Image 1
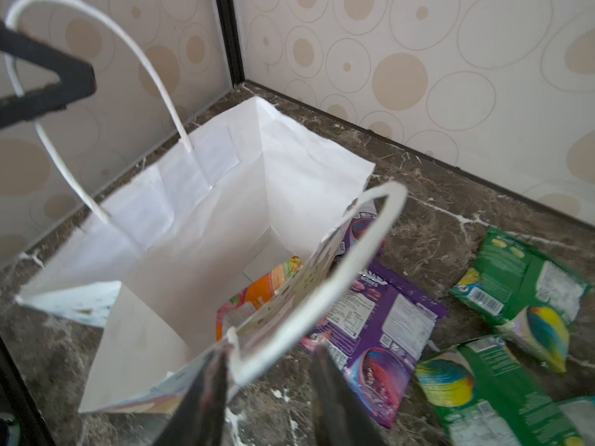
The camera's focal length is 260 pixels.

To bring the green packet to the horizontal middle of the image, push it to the left.
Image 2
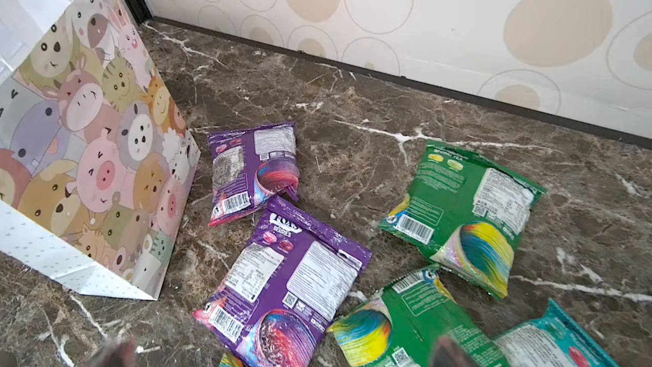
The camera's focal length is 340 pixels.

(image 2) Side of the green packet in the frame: right.
